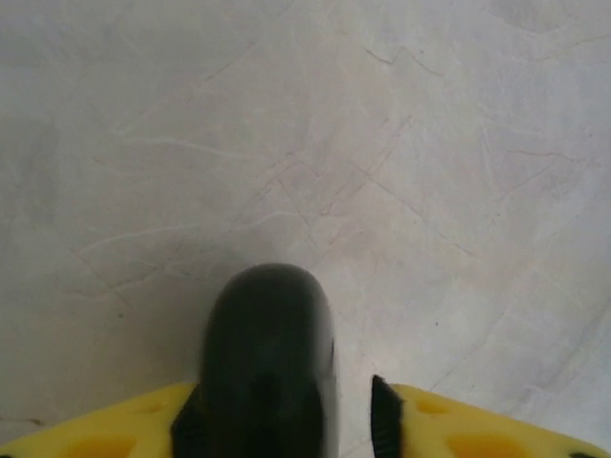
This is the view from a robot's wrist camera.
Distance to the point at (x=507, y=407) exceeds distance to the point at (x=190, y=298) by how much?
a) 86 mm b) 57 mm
a)

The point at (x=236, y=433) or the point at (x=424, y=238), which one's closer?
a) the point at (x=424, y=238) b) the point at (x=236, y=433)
b)

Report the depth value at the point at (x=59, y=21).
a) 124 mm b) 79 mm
b)

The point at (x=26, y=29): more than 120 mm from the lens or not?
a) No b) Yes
a)

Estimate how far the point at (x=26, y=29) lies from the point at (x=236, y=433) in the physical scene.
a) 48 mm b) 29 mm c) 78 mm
c)

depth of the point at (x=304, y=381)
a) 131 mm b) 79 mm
b)

